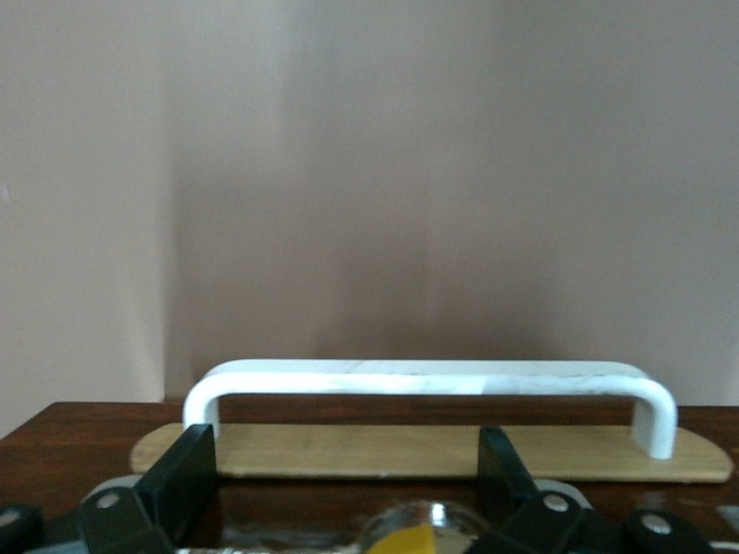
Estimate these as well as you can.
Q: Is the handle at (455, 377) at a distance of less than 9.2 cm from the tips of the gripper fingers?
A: Yes
